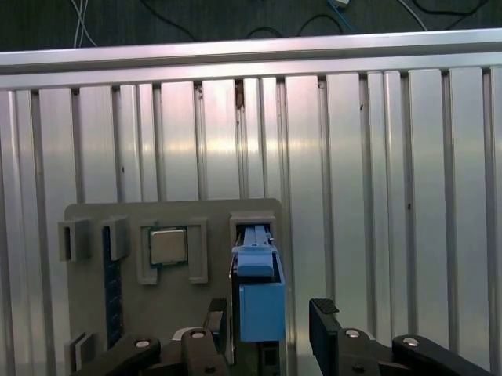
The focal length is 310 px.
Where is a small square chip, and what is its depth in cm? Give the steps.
Position in the image: (168, 247)
Edges: (167, 228), (168, 264)
Apparent span = √((168 - 167)² + (264 - 228)²) = 36 px
True span ≈ 3.3 cm
Depth = focal length × true span / apparent span = 310 × 3.3 / 36 = 28.4 cm
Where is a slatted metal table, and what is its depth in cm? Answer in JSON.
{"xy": [392, 196], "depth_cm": 30.3}
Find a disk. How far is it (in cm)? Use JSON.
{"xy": [260, 301], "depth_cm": 14.2}
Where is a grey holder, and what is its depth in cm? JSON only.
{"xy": [181, 215], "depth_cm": 29.3}
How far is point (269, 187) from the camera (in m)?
0.302
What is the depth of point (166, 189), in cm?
30.2
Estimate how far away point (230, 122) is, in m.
0.301
